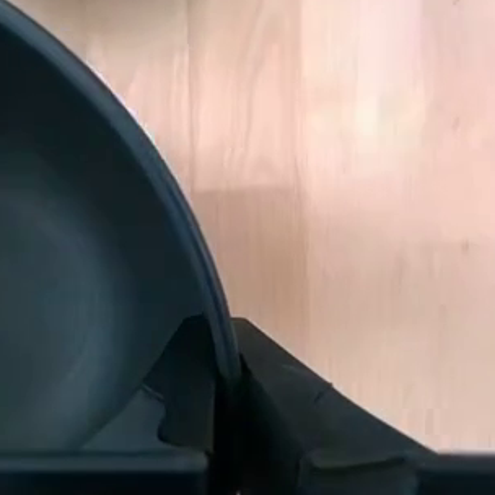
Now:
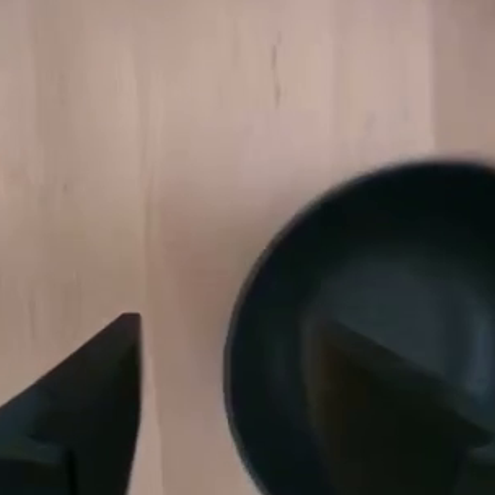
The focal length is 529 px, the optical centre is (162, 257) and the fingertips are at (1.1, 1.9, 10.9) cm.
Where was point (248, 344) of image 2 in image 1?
out of view
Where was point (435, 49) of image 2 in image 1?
out of view
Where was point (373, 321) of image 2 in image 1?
out of view
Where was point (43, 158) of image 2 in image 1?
[427, 86]
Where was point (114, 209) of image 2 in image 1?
out of view
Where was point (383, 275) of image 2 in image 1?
out of view
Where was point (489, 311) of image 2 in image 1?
out of view
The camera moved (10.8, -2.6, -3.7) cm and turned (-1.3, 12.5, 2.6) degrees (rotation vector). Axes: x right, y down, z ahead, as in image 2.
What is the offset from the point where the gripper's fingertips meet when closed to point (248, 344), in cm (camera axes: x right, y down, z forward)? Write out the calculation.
In image 1: out of view, so can't triangulate
Depth ≈ 22.3 cm
Right of the camera = (x − centre x) × depth / focal length = (248 − 162) × 22.3 / 529 = 3.6 cm
Down from the camera = (y − centre y) × depth / focal length = (344 − 257) × 22.3 / 529 = 3.7 cm
From the fingertips = (right, down, depth) − fingertips = (3.6, 3.7, 22.3) − (1.1, 1.9, 10.9) = (2.5, 1.8, 11.4) cm
Would closing now pinch that exact spot? no
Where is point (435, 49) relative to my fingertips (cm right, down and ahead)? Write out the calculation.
In image 1: out of view, so can't triangulate
Depth ≈ 24.7 cm
Right of the camera ≈ 12.9 cm
Down from the camera ≈ -9.8 cm
From the fingertips = (right, down, depth) − fingertips = (12.9, -9.8, 24.7) − (1.1, 1.9, 10.9) = (11.8, -11.7, 13.8) cm
Would closing now pinch that exact spot? no
